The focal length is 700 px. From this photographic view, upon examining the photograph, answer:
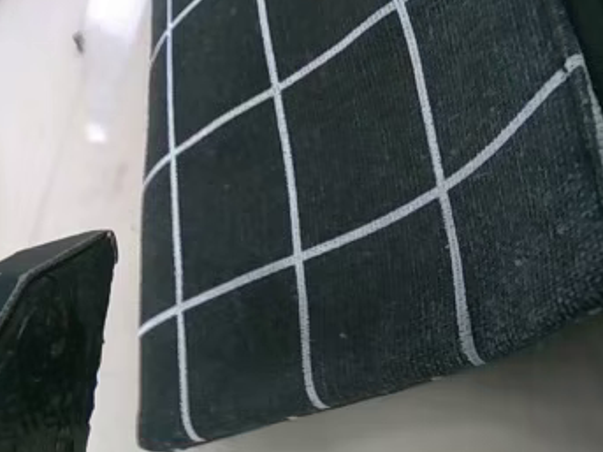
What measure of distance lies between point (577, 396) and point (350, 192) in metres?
0.05

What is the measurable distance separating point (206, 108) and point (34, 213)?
0.490 feet

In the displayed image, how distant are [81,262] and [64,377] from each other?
0.047 ft

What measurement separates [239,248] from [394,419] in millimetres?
47

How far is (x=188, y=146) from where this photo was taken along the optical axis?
0.17 meters

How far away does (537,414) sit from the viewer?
10.2cm

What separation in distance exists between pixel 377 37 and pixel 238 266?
53 mm

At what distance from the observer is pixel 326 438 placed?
0.431 ft

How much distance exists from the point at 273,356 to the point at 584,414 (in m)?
0.06

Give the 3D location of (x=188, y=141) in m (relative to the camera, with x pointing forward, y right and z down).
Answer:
(0.170, -0.028, -0.021)

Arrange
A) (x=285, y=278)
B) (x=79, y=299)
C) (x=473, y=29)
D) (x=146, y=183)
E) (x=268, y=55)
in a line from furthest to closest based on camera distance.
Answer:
(x=146, y=183), (x=268, y=55), (x=285, y=278), (x=473, y=29), (x=79, y=299)

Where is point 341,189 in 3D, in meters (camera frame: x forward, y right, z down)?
(0.125, 0.007, -0.007)

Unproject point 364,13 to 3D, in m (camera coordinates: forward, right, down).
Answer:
(0.131, 0.012, -0.041)

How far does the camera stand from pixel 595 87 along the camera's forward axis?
89 millimetres

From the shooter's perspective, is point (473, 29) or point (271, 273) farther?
point (271, 273)

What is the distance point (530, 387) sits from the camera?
10.3cm

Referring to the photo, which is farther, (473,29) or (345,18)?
(345,18)

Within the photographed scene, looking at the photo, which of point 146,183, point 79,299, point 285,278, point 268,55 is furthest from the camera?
point 146,183

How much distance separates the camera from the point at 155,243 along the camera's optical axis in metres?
0.17

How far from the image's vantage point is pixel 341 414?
0.426 ft

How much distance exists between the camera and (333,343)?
118 mm

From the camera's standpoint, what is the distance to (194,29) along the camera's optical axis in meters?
0.18

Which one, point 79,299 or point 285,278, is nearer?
point 79,299
